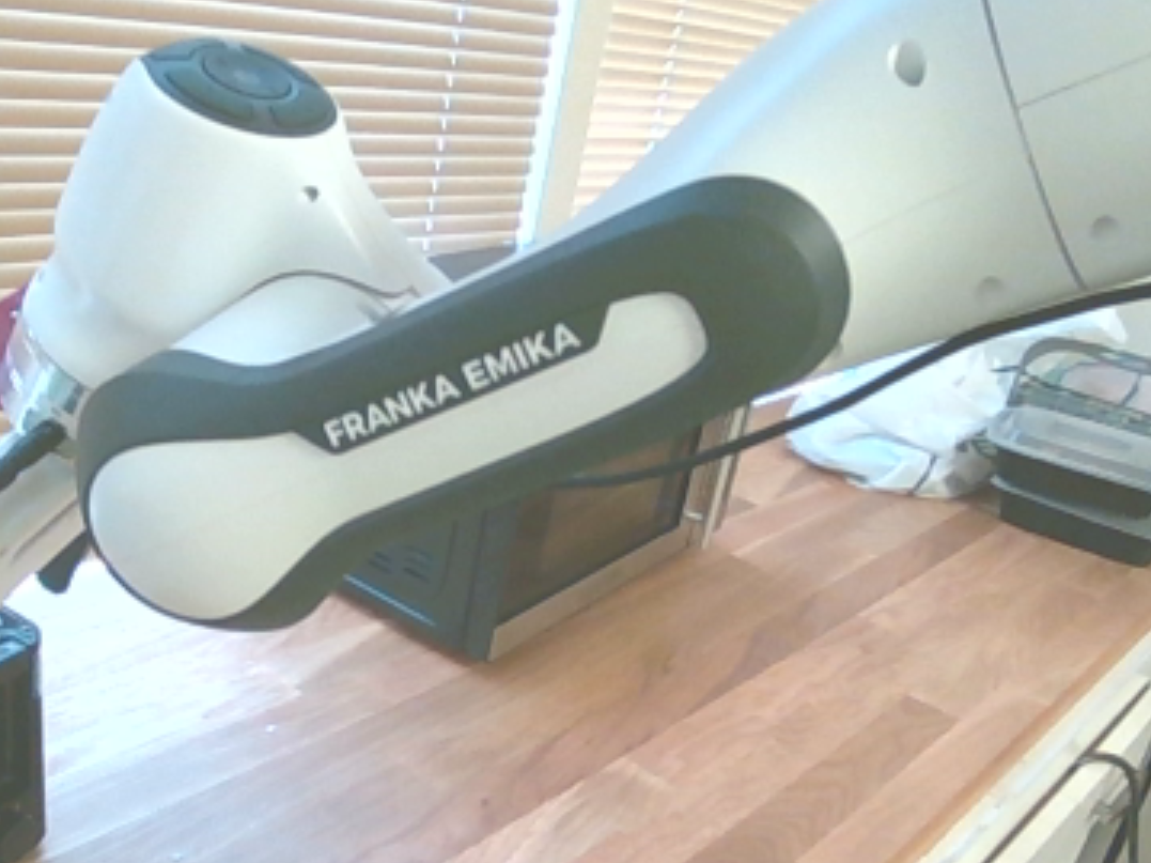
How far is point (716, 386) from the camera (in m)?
0.340
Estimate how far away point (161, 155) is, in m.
0.436
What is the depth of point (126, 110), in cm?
44.1
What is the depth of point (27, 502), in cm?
51.6
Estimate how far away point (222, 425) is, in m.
0.384
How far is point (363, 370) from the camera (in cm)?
36.5
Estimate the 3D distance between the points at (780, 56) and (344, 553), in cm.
18.8
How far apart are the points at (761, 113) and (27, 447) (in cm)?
31.4
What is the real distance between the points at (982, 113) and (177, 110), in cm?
25.3
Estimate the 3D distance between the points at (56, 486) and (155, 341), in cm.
8.5
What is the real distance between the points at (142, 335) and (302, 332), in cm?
8.3
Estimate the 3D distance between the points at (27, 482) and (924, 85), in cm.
36.5
